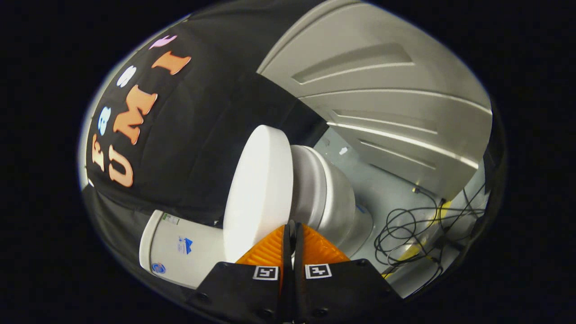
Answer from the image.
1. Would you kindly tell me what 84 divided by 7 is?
84 divided by 7 is 12.
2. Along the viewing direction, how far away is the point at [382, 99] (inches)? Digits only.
6.2
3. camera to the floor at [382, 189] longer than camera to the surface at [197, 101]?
No
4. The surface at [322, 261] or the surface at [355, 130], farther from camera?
surface at [355, 130]
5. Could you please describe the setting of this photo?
An indoor space with a dark backdrop and a grey floor
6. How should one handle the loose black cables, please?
Please gather them gently and coil them loosely, without tugging on anything they may be connected to.
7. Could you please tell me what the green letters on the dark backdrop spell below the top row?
The letters spelling "UMI" are actually orange, not green.
